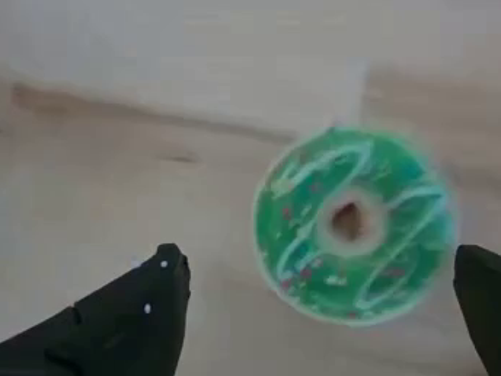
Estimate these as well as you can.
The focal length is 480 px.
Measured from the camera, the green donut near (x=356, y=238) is 113 mm away.
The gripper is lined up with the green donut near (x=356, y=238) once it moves 8 mm right and 4 mm up.
